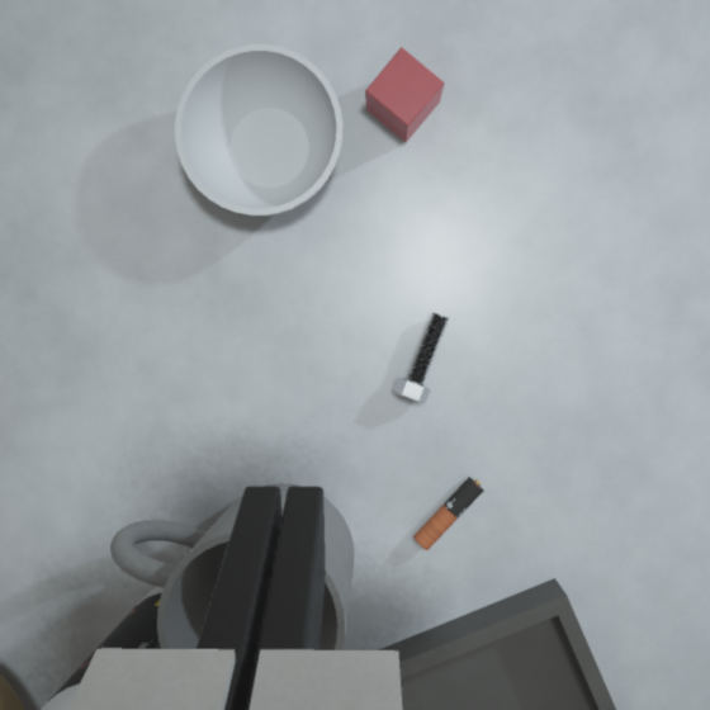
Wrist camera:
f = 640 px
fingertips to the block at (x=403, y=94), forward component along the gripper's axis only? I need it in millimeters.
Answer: 240 mm more.
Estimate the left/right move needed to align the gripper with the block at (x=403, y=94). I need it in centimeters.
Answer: Probably 3.4 cm to the right.
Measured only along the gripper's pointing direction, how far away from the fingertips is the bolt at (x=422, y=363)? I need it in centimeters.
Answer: 21.1 cm forward.
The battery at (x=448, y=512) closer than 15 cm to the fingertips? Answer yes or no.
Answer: no
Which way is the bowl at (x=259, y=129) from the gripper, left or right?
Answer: Left!
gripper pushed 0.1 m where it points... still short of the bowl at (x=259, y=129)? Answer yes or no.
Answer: yes
